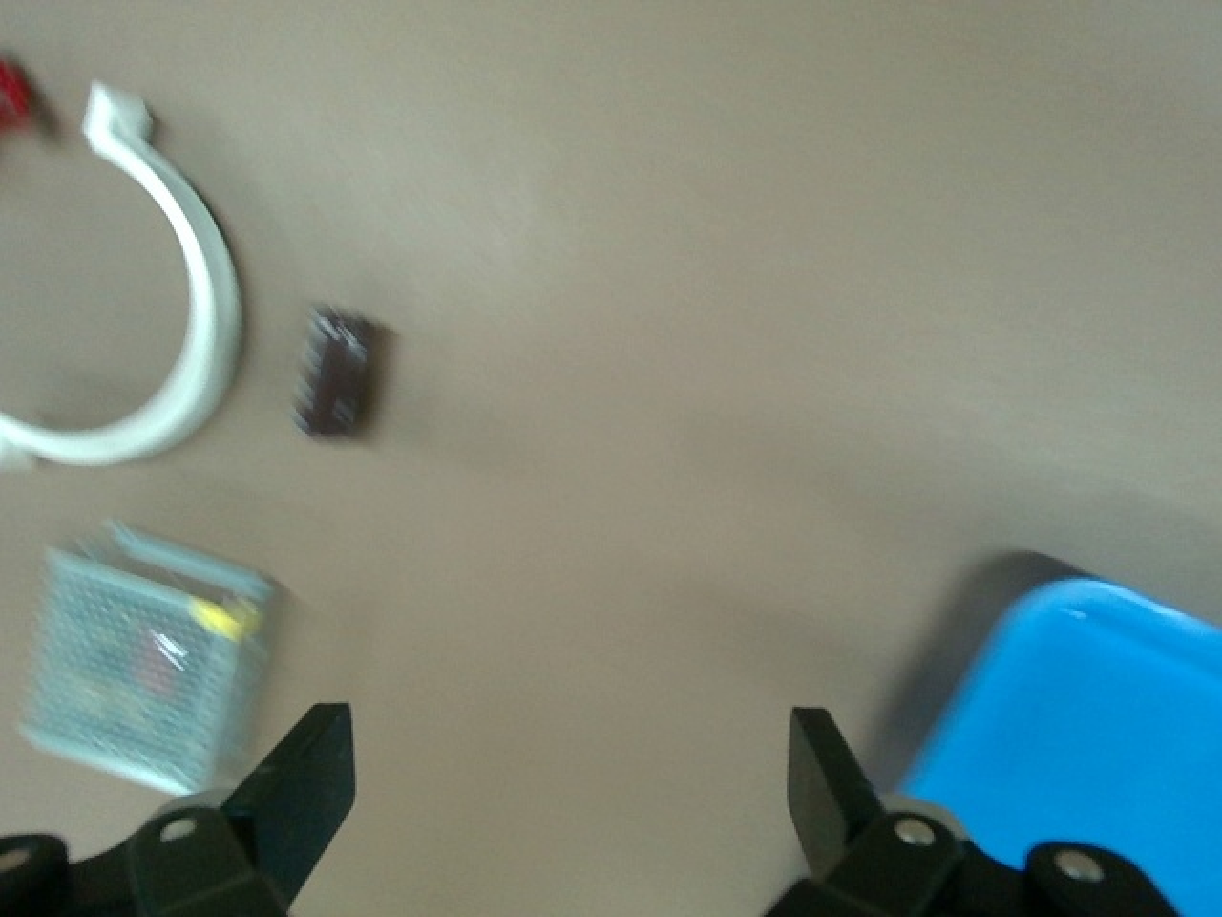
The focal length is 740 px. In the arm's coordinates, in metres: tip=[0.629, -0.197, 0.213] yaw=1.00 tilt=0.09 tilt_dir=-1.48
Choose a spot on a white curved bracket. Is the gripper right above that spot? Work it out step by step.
White curved bracket: pixel (117, 128)
Where the gripper would land: (628, 526)
Gap right in the picture ~ -0.237 m
Gap up in the picture ~ 0.199 m
Picture right, in the arm's axes = (cos(yaw), sin(yaw)) = (cos(1.00), sin(1.00)) = (0.540, 0.841)
Picture up, in the arm's axes = (-sin(yaw), cos(yaw)) = (-0.841, 0.540)
Move = gap right * picture right + gap up * picture up = -0.237 * (0.540, 0.841) + 0.199 * (-0.841, 0.540) = (-0.295, -0.092) m
New position = tip + move = (0.629, -0.197) + (-0.295, -0.092) = (0.334, -0.289) m
Length of the move = sqrt((-0.295)**2 + (-0.092)**2) = 0.309 m
Lined up (within 0.02 m)? 0.309 >= 0.02, so no
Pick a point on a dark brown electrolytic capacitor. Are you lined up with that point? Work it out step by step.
Dark brown electrolytic capacitor: pixel (333, 390)
Where the gripper would land: (628, 526)
Gap right in the picture ~ -0.138 m
Gap up in the picture ~ 0.073 m
Picture right, in the arm's axes = (cos(yaw), sin(yaw)) = (cos(1.00), sin(1.00)) = (0.540, 0.841)
Picture up, in the arm's axes = (-sin(yaw), cos(yaw)) = (-0.841, 0.540)
Move = gap right * picture right + gap up * picture up = -0.138 * (0.540, 0.841) + 0.073 * (-0.841, 0.540) = (-0.136, -0.077) m
New position = tip + move = (0.629, -0.197) + (-0.136, -0.077) = (0.493, -0.274) m
Length of the move = sqrt((-0.136)**2 + (-0.077)**2) = 0.156 m
Lined up (within 0.02 m)? 0.156 >= 0.02, so no
